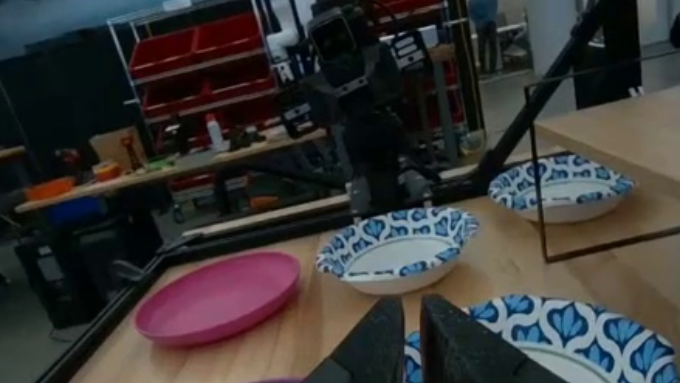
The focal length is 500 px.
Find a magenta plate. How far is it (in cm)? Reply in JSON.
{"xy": [223, 298], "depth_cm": 61.9}
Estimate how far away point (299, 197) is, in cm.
253.4
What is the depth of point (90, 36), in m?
4.071
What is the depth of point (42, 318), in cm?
316.3
